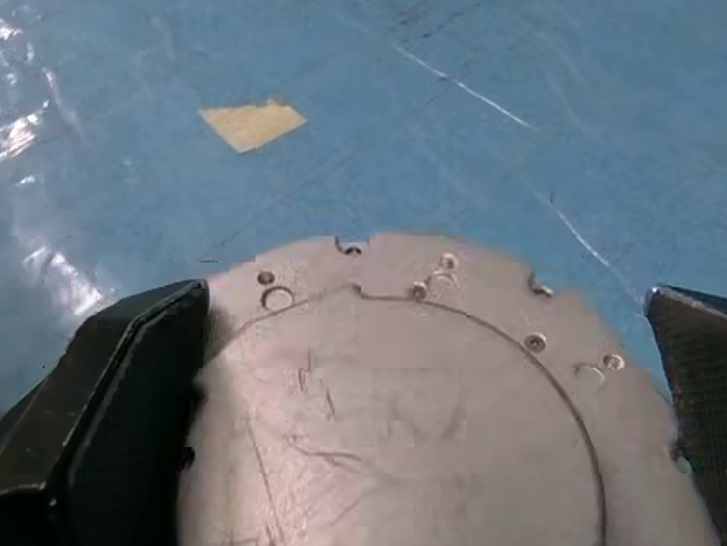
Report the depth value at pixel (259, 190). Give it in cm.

Approximately 18.9cm.

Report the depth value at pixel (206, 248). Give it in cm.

Approximately 17.8cm.

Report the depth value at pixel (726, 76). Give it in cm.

Approximately 19.4cm.

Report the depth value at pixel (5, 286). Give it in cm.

Approximately 17.9cm.

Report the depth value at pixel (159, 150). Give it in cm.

Approximately 20.5cm.

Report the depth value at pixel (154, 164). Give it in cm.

Approximately 20.1cm.

